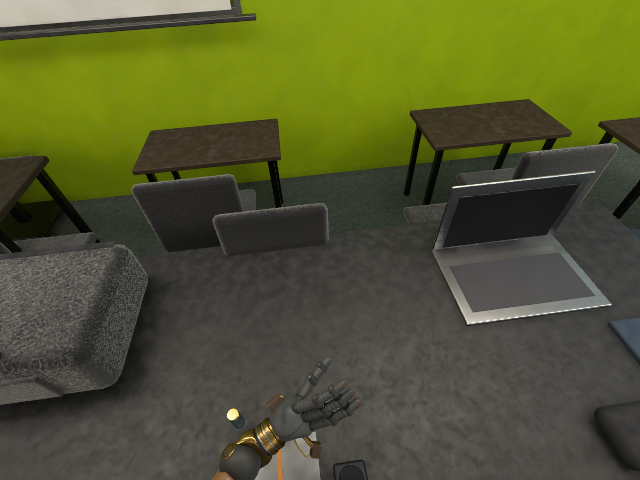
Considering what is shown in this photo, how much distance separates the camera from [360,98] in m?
2.63

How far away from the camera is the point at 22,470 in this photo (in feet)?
3.09

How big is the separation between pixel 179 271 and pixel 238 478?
3.301 feet

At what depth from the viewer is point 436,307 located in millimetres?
1250

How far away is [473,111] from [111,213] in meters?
3.01

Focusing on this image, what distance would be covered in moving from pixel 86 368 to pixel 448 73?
2883mm

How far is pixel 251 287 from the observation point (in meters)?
1.35

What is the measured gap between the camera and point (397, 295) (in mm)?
1294

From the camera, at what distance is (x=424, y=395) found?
1.04m

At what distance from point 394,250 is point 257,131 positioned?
4.405 ft

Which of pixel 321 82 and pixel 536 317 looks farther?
pixel 321 82

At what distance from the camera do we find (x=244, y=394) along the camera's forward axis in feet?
3.48

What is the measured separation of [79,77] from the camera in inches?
89.52

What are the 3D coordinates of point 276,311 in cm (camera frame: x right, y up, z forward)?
(-16.8, -27.6, 126.6)

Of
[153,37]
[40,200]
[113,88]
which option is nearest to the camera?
[153,37]

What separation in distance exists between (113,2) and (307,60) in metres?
1.23

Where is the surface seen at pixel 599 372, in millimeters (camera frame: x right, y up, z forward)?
(907, -430, 1063)

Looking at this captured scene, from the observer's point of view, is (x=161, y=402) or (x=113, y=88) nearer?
(x=161, y=402)

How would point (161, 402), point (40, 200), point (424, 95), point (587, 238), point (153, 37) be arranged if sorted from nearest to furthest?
point (161, 402) → point (587, 238) → point (153, 37) → point (424, 95) → point (40, 200)

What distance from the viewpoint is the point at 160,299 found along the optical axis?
1326 mm

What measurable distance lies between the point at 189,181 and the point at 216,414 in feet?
3.25

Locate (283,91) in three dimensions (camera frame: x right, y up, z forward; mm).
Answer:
(-280, 1140, 2516)

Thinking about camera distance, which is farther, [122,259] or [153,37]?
[153,37]
